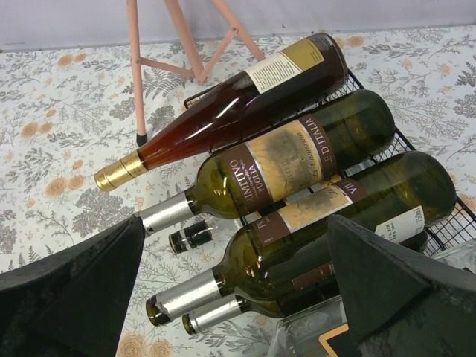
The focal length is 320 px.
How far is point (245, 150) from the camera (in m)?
0.318
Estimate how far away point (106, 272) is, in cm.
10.7
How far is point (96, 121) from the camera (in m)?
0.643
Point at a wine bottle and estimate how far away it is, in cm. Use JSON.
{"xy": [396, 197], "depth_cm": 27.4}
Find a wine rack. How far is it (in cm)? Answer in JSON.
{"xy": [460, 227], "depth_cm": 41.4}
